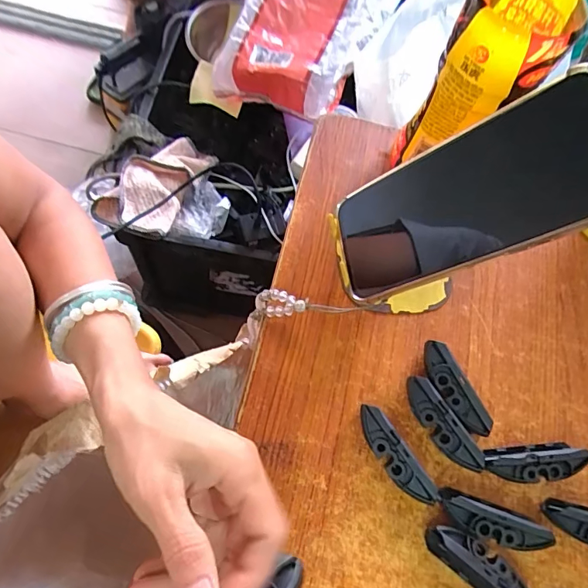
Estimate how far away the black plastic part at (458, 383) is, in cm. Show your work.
Edges: (426, 341), (486, 437)
Physical span ≈ 7.9 cm
Apparent span = √((486 − 426)² + (437 − 341)²) = 113 px
Focal length ≈ 440 px
Distance from the camera = focal length × physical span ÷ apparent span = 440 × 7.9 ÷ 113 = 30.8 cm
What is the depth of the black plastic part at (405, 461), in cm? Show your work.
Edges: (360, 406), (432, 505)
Physical span ≈ 8.0 cm
Apparent span = √((432 − 360)² + (505 − 406)²) = 122 px
Distance from the camera = focal length × physical span ÷ apparent span = 440 × 8.0 ÷ 122 = 28.9 cm
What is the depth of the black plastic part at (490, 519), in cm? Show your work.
Edges: (440, 502), (553, 545)
Physical span ≈ 7.7 cm
Apparent span = √((553 − 440)² + (545 − 502)²) = 121 px
Distance from the camera = focal length × physical span ÷ apparent span = 440 × 7.7 ÷ 121 = 28.0 cm
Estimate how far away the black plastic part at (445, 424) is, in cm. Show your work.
Edges: (410, 376), (480, 472)
Physical span ≈ 8.1 cm
Apparent span = √((480 − 410)² + (472 − 376)²) = 119 px
Distance from the camera = focal length × physical span ÷ apparent span = 440 × 8.1 ÷ 119 = 29.9 cm
